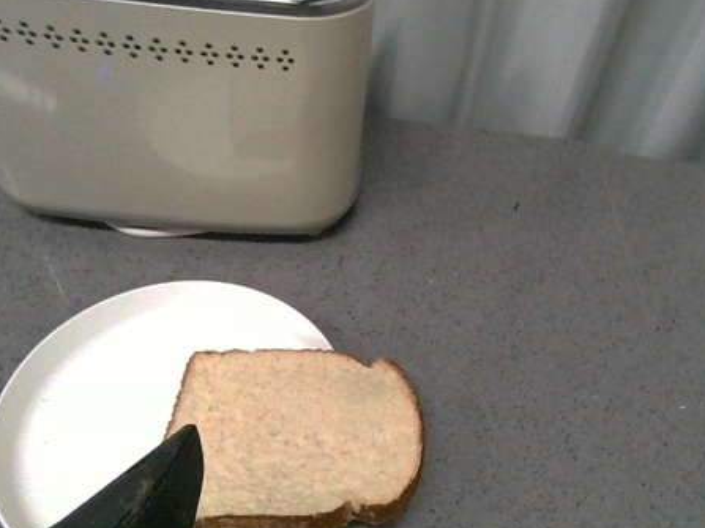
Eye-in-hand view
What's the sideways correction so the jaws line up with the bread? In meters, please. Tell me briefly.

0.054 m left, roughly.

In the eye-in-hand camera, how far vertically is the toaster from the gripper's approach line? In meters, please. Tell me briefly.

Target offset 0.007 m up.

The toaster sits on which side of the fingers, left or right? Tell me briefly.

I'd say left.

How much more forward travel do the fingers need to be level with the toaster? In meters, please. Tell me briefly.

0.284 m ahead.

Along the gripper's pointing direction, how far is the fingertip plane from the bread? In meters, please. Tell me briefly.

0.174 m ahead.

